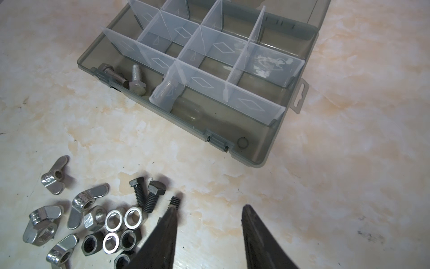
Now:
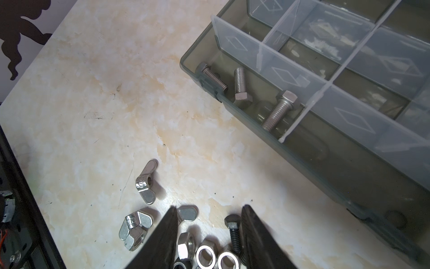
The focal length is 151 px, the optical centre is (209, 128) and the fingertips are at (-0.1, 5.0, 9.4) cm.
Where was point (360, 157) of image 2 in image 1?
[220, 110]
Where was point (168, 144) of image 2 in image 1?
[79, 138]
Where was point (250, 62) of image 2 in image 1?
[142, 59]
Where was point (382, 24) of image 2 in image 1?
[204, 24]
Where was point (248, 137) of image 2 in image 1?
[148, 116]
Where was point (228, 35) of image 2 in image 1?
[118, 40]
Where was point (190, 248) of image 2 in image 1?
[101, 219]
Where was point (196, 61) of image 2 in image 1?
[96, 63]
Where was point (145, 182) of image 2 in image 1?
[52, 176]
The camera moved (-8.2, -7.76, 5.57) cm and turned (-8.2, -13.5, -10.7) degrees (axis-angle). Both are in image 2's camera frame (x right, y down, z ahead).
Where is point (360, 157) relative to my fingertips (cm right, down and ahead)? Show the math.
Match in image 1: (220, 110)
Lens distortion: small
Without the rotation = (220, 110) rotated by (8.2, 13.5, 10.7) degrees = (263, 92)
Parallax in x = 263 - 360 = -97 px
Pixels from centre = 263 - 209 = 54 px
Depth = (focal length * move right - pixels from centre * move ahead) / parallax = (151 * (-8.2) - 54 * 5.57) / (-97) = (-1238.2 - 300.78) / (-97) = -1538.98 / (-97) = 15.9 cm
Right of the camera = (x - centre x) * depth / focal length = (360 - 209) * 15.9 / 151 = 15.9 cm
Down from the camera = (y - centre y) * depth / focal length = (157 - 128) * 15.9 / 151 = 3.1 cm
From the fingertips = (right, down, depth) - fingertips = (15.9, 3.1, 15.9) - (-0.1, 5.0, 9.4) = (16.0, -1.9, 6.5) cm
Between the fingers? no
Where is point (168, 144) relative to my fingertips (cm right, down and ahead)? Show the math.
Match in image 1: (79, 138)
Lens distortion: small
Without the rotation = (79, 138) rotated by (8.2, 13.5, 10.7) degrees = (132, 99)
Parallax in y = 99 - 144 = -45 px
Pixels from centre = 99 - 128 = -29 px
Depth = (focal length * move down - pixels from centre * move ahead) / parallax = (151 * (-7.76) - (-29) * 5.57) / (-45) = (-1171.76 - (-161.53)) / (-45) = -1010.23 / (-45) = 22.4 cm
Right of the camera: about -6.1 cm
Down from the camera: about 2.2 cm
From the fingertips = (right, down, depth) - fingertips = (-6.1, 2.2, 22.4) - (-0.1, 5.0, 9.4) = (-6.0, -2.8, 13.0) cm
Between the fingers? no
